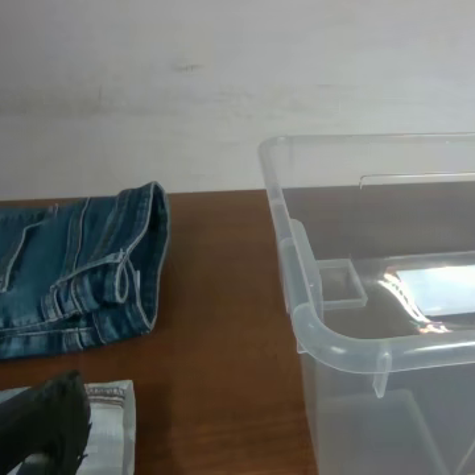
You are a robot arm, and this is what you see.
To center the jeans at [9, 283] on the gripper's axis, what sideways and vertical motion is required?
Left by 23.5 cm, down by 11.2 cm
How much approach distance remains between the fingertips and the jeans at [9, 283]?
22.2 cm
